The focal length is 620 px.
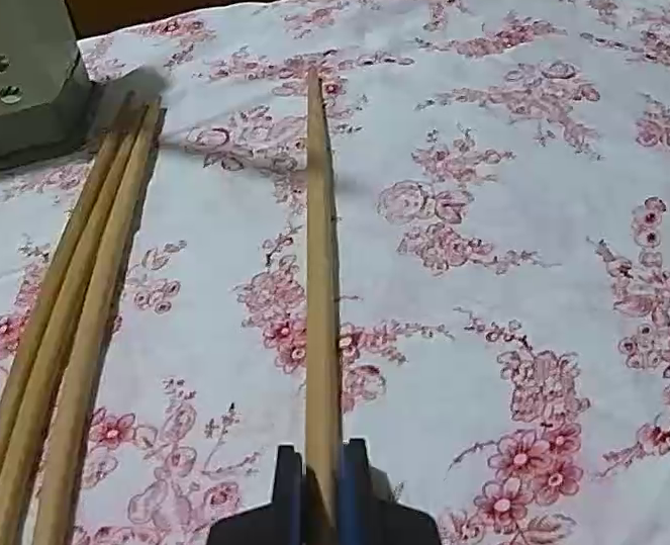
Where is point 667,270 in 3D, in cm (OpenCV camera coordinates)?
(9.8, -0.2, 16.4)

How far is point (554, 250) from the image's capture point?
0.568 feet

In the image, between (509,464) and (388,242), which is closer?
(509,464)

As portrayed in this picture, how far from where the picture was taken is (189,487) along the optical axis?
0.132 meters

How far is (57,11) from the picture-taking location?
0.734ft

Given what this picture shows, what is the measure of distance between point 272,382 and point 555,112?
0.153 m

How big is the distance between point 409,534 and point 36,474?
10.1 cm

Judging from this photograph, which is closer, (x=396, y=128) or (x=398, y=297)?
(x=398, y=297)

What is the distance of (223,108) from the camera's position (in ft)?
0.800

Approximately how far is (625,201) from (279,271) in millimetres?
113

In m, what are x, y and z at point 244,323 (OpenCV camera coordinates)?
(-0.024, 0.013, 0.165)

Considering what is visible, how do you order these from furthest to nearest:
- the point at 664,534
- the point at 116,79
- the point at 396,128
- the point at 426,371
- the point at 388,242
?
the point at 116,79 > the point at 396,128 > the point at 388,242 > the point at 426,371 > the point at 664,534

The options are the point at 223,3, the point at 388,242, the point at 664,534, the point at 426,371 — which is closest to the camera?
the point at 664,534

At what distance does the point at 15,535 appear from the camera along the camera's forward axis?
0.124 metres

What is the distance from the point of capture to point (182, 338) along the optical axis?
16.3 cm

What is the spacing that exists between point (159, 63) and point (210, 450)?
0.209 metres

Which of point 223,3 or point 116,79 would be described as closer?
point 116,79

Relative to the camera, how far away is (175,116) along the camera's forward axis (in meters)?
0.245

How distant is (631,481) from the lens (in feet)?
0.397

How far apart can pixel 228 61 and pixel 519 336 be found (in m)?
0.192

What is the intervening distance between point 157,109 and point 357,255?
0.120 meters

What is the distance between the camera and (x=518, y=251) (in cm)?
17.5

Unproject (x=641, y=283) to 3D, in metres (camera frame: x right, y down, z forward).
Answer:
(0.087, 0.002, 0.161)
